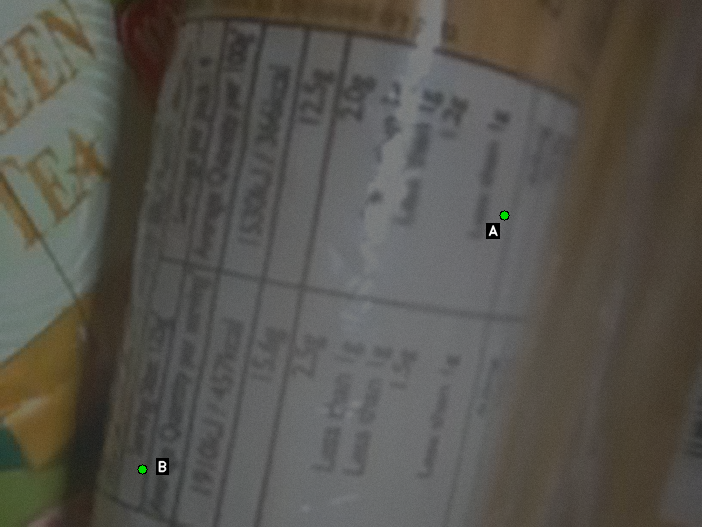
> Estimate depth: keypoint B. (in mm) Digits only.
74
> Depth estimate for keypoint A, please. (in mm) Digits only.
73
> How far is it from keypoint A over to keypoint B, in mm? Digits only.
29
